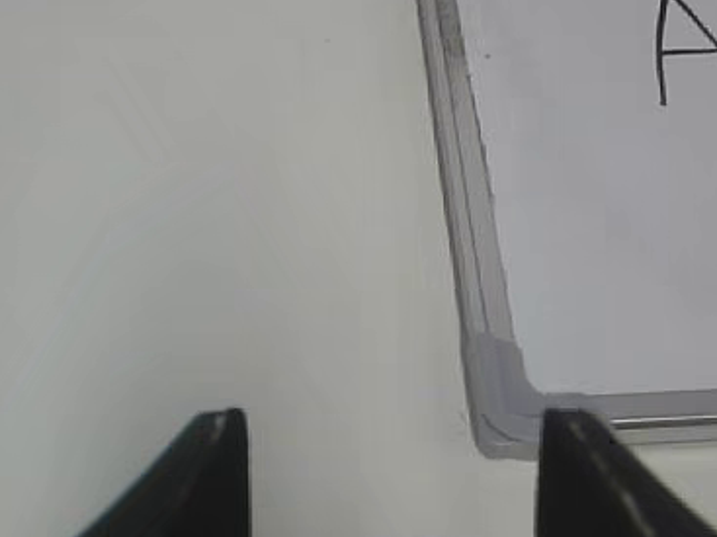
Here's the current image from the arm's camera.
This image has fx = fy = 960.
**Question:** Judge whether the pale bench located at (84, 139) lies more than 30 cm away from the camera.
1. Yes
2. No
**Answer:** 1. Yes

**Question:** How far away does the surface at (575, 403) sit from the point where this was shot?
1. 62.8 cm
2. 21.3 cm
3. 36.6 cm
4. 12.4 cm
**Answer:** 3. 36.6 cm

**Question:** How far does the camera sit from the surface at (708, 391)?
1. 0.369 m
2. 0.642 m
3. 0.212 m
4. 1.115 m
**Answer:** 1. 0.369 m

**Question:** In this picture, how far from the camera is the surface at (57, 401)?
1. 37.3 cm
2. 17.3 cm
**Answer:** 1. 37.3 cm

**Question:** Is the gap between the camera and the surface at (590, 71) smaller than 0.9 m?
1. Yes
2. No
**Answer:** 1. Yes

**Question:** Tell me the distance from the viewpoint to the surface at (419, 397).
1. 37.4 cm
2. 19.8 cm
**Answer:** 1. 37.4 cm

